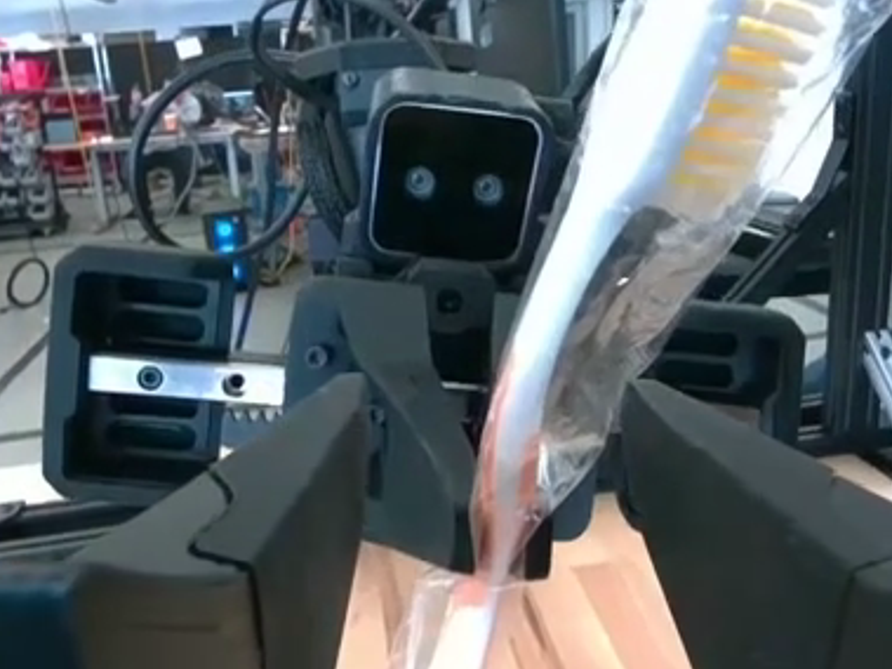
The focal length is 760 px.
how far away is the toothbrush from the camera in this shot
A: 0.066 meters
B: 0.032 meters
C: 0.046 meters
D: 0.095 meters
D
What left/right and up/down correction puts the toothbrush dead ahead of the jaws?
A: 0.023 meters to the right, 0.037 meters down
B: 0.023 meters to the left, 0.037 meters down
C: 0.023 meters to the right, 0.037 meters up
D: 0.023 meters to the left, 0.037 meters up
C
